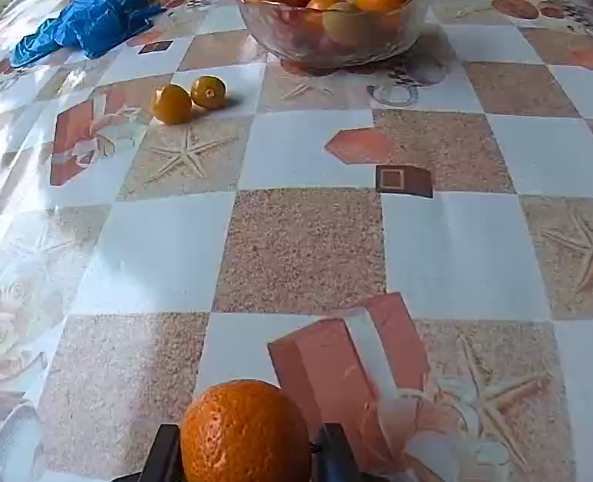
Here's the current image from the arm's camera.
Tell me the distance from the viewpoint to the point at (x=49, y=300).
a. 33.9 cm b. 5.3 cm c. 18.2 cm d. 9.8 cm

c.

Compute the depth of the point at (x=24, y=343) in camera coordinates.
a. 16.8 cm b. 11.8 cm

a.

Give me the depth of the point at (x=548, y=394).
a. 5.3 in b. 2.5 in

a.

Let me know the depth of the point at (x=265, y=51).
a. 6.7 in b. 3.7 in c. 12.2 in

c.

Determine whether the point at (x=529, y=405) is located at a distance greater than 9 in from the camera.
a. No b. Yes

a.

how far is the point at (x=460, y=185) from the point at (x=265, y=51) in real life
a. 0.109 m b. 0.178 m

b.

